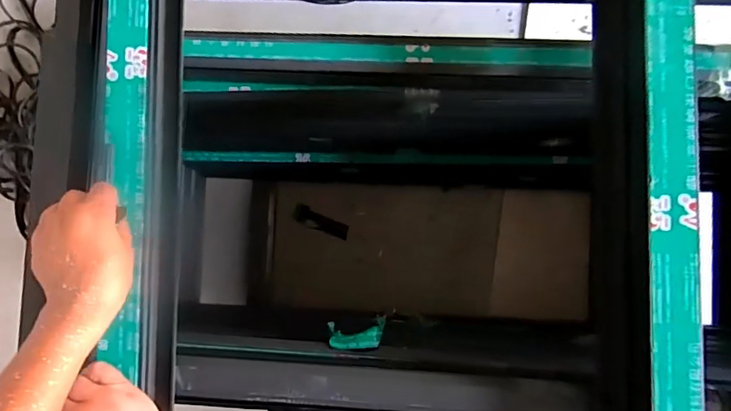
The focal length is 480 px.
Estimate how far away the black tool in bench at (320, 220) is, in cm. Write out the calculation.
Edge pixels: (293, 210), (347, 236)
Real size ≈ 16.6 cm
Apparent size = sqrt((347 - 293)^2 + (236 - 210)^2) = 60 px
Distance = focal length * real size / apparent size = 480 * 16.6 / 60 = 132.8 cm
